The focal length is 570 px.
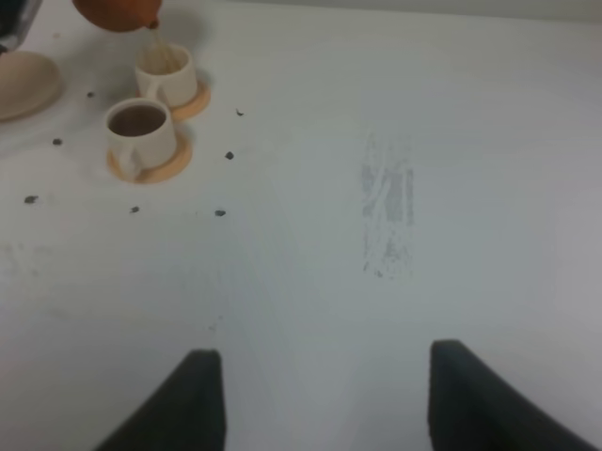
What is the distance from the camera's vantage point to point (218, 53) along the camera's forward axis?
632 millimetres

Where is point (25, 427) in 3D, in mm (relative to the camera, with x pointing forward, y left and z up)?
(351, 168, -122)

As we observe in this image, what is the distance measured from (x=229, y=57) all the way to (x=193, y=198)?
0.216 metres

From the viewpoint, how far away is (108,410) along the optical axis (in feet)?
1.176

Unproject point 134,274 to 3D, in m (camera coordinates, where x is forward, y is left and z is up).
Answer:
(0.428, 0.126, -0.036)

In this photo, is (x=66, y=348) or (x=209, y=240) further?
(x=209, y=240)

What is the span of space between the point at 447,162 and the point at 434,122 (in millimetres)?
57

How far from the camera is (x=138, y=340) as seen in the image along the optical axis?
1.283 feet

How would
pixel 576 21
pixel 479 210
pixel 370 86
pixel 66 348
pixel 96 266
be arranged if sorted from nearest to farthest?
1. pixel 66 348
2. pixel 96 266
3. pixel 479 210
4. pixel 370 86
5. pixel 576 21

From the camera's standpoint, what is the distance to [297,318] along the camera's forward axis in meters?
0.403

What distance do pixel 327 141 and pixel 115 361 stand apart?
27.0 cm

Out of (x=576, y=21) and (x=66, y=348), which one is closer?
(x=66, y=348)

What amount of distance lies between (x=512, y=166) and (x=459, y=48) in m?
0.196

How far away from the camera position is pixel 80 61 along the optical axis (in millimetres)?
619

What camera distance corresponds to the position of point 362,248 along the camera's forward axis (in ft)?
1.462

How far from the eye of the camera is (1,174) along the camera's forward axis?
50.0 cm

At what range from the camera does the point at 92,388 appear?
0.368m
